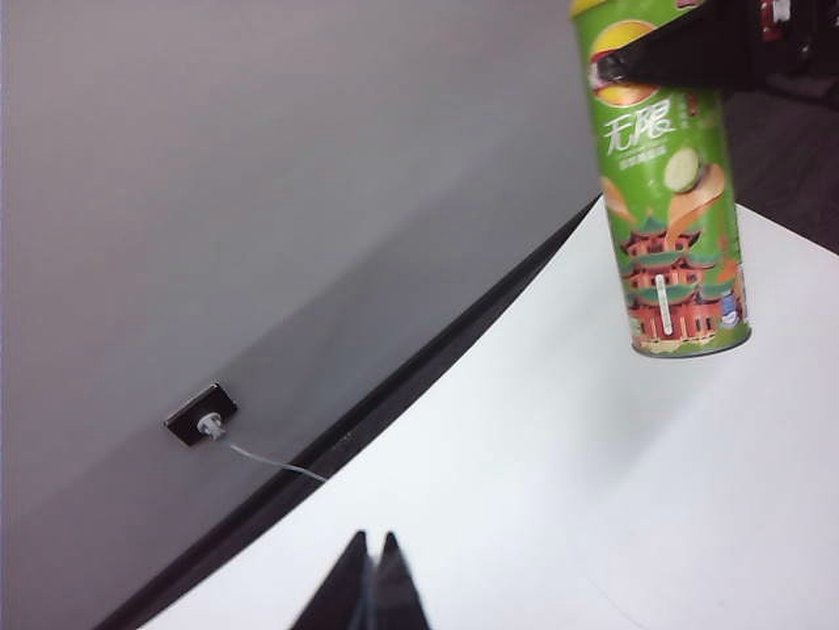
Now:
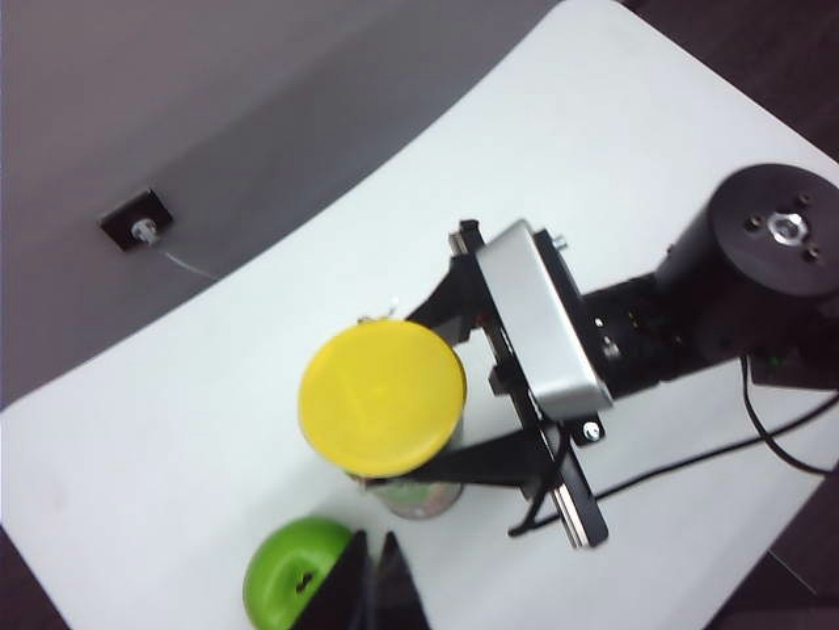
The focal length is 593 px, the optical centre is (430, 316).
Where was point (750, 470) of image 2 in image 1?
out of view
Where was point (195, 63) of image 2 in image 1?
[260, 264]
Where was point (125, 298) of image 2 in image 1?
[188, 493]
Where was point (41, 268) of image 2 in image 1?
[108, 476]
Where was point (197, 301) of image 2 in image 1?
[274, 532]
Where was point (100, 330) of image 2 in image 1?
[163, 529]
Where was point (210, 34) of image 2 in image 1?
[274, 238]
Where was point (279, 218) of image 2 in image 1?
[339, 392]
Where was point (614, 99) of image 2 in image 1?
hidden
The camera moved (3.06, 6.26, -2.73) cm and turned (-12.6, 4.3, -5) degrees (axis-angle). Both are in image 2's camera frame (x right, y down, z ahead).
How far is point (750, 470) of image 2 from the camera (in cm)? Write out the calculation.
Same point in image 1: out of view, so can't triangulate
Depth by eye ~ 44.8 cm
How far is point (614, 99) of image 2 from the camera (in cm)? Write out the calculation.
Same point in image 1: hidden, so can't triangulate
Depth by eye ~ 57.6 cm
